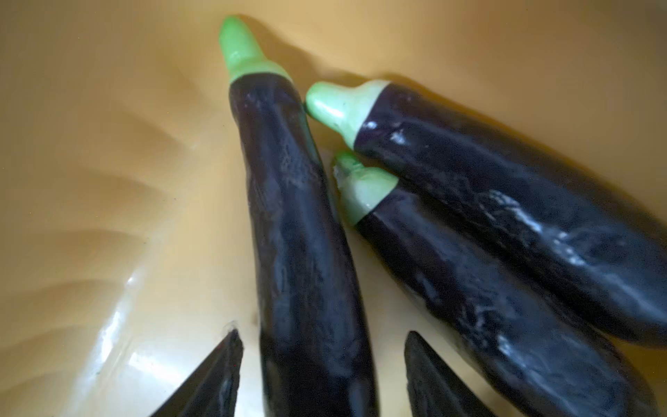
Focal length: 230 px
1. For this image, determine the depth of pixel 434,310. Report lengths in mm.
around 82 millimetres
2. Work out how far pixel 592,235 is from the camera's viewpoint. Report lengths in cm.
around 6.8 centimetres
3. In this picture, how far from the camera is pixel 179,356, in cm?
around 11.1 centimetres
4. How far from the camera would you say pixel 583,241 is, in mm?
around 69 millimetres
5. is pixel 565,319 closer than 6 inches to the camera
yep
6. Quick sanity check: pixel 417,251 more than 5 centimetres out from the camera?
yep
